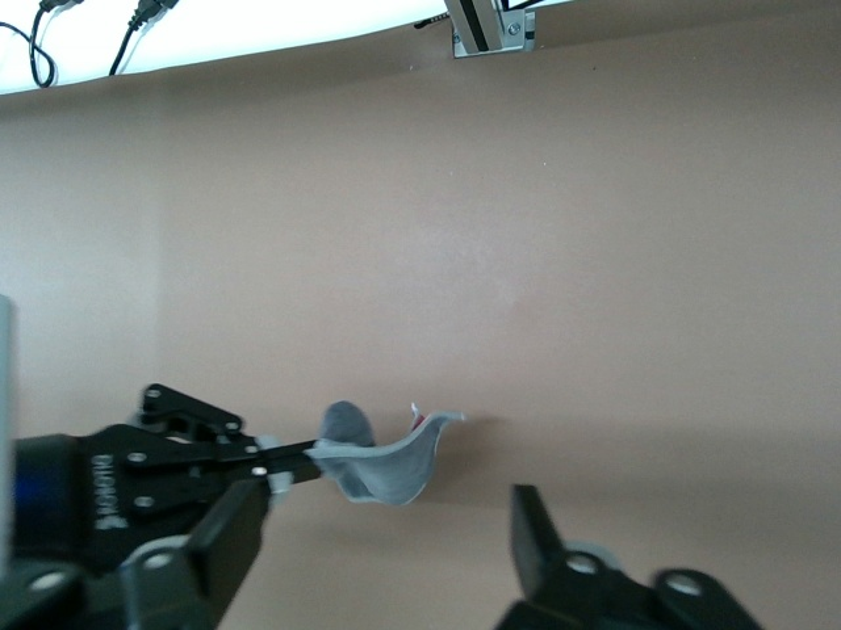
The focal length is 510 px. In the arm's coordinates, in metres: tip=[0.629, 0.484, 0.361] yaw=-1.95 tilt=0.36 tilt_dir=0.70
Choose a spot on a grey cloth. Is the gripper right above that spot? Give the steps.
Grey cloth: at (392, 473)
Where the gripper would land: (526, 393)
Error right in the picture ≈ -0.087 m
Error up in the picture ≈ -0.050 m
Picture right, in the arm's axes = (cos(yaw), sin(yaw)) = (cos(-1.95), sin(-1.95)) = (-0.370, -0.929)
Picture up, in the arm's axes = (-sin(yaw), cos(yaw)) = (0.929, -0.370)
Move = error right · picture right + error up · picture up = -0.087 · (-0.370, -0.929) + (-0.050) · (0.929, -0.370) = (-0.014, 0.099) m
Target = tip + move = (0.629, 0.484) + (-0.014, 0.099) = (0.615, 0.583) m
Length of the move = √((-0.014)² + 0.099²) = 0.100 m
Lined up (within 0.02 m)? 0.100 ≥ 0.02, so no
